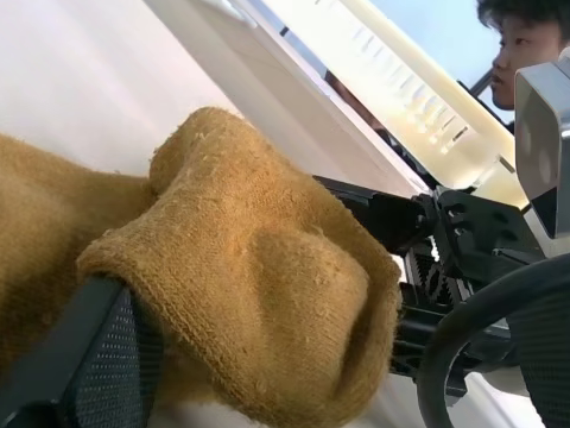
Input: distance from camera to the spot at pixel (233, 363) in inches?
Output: 3.0 inches
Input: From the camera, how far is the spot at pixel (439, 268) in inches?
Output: 6.2 inches
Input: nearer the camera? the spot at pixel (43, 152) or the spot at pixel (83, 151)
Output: The spot at pixel (43, 152)
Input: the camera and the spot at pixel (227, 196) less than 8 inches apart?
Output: Yep
